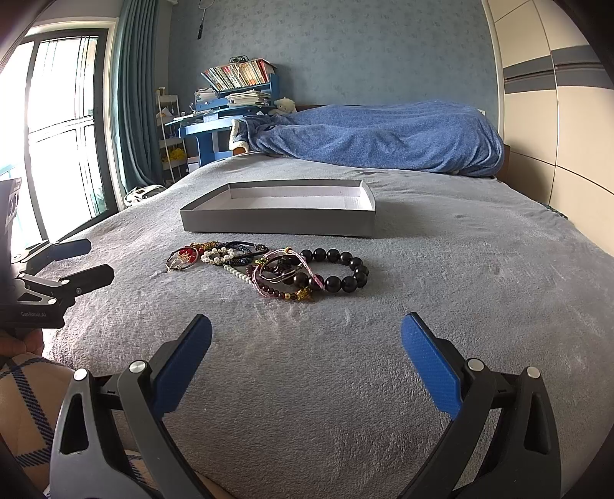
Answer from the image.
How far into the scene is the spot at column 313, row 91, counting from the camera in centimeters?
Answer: 159.4 cm
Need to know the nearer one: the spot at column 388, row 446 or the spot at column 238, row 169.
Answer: the spot at column 388, row 446
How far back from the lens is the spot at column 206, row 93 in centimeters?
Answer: 157.9 cm
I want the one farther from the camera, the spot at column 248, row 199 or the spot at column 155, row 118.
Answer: the spot at column 155, row 118
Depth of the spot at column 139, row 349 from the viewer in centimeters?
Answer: 14.0 cm
